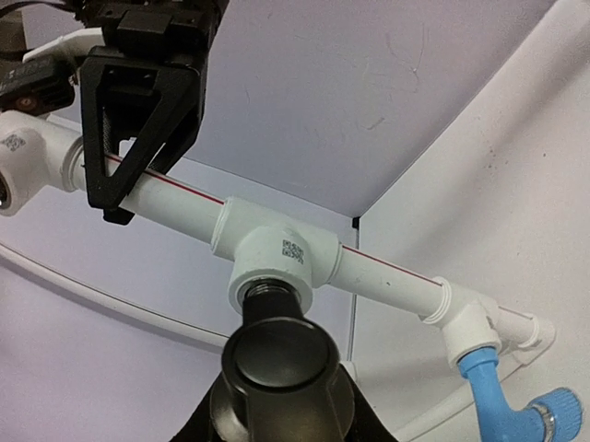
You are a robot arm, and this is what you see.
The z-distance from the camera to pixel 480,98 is 44.9 cm.
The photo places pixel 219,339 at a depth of 50.3 cm.
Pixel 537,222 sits 28.8 cm from the camera.
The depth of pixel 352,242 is 81.6 cm.
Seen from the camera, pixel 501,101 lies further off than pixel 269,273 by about 26.6 cm.
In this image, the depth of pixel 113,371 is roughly 47.4 cm.
